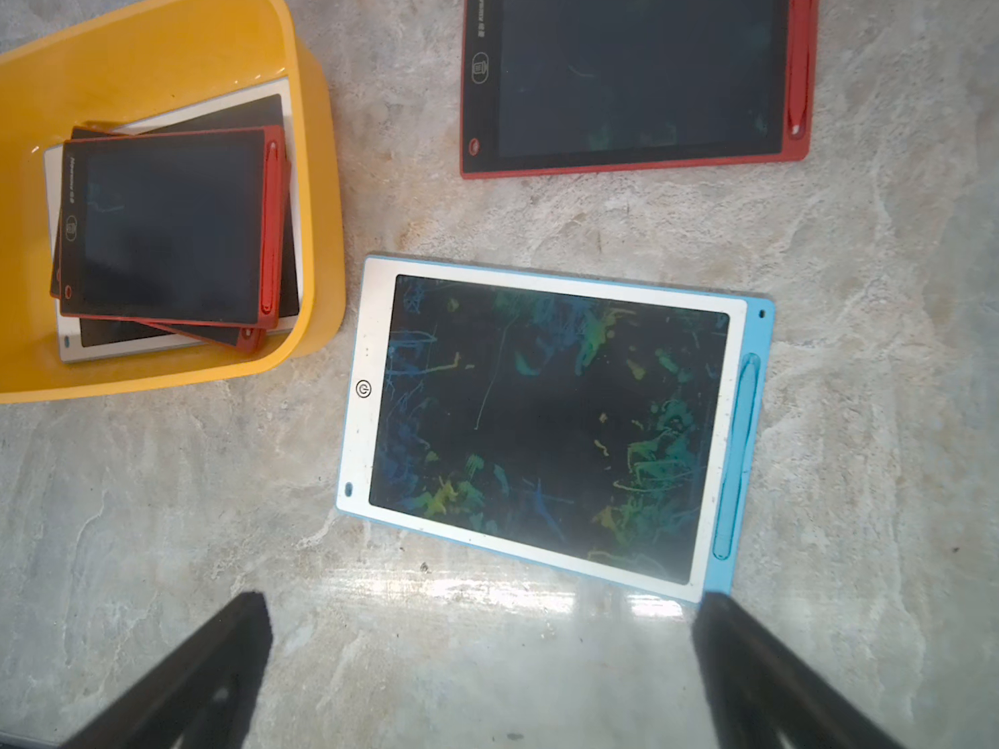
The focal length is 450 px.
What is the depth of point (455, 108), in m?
0.334
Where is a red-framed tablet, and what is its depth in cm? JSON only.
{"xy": [633, 62], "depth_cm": 29.6}
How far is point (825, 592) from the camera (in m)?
0.277
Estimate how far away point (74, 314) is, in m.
0.381
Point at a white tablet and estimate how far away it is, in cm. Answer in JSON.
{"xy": [539, 414], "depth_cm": 31.6}
